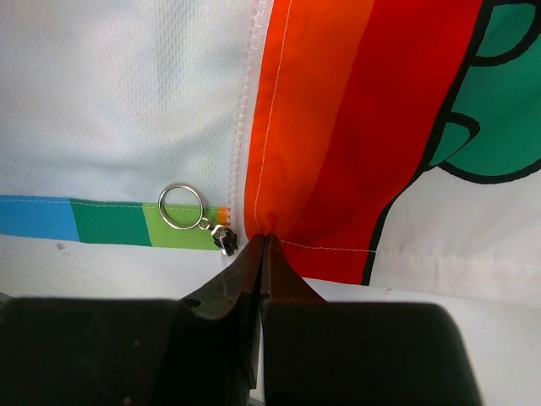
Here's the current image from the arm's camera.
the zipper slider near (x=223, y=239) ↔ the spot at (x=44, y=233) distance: 3 in
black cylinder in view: nope
